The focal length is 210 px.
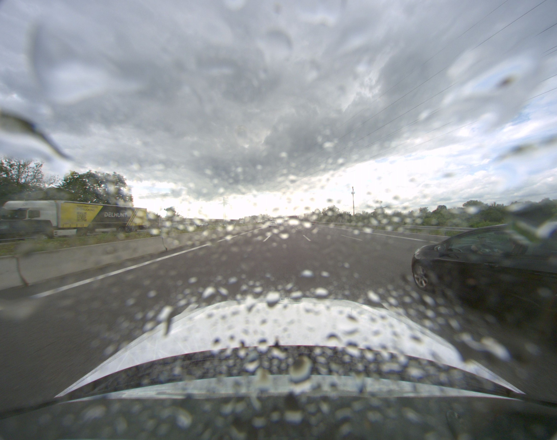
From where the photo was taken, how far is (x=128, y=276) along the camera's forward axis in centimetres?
605

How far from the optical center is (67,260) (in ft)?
20.7

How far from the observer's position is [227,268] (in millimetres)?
6966

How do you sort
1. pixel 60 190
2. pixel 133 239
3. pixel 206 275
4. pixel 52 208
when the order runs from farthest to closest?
pixel 60 190, pixel 52 208, pixel 133 239, pixel 206 275

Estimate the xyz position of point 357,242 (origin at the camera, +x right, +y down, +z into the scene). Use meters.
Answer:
(4.92, 1.56, 13.76)

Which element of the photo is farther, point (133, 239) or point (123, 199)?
point (123, 199)

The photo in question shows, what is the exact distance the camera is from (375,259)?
7.88m

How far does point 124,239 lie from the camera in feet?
33.5

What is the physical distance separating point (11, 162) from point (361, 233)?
52.0 metres

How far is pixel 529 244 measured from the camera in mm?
2668

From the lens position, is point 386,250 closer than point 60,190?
Yes

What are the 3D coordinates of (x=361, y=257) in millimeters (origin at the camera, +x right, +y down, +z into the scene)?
(3141, 1544, 8318)

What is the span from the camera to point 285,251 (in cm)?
1035

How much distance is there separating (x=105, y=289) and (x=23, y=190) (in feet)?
139

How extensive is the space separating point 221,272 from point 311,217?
5972 cm

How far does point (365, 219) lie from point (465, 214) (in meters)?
22.1

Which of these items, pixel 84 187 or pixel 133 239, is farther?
pixel 84 187

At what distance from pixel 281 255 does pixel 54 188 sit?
53116mm

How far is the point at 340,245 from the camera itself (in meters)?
12.6

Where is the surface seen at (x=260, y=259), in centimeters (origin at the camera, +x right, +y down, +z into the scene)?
(-86, 161, 830)

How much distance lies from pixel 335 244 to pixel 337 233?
10.0m

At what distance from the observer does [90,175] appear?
4374cm

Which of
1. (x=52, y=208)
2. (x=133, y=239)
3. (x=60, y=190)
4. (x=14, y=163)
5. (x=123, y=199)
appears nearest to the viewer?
(x=133, y=239)
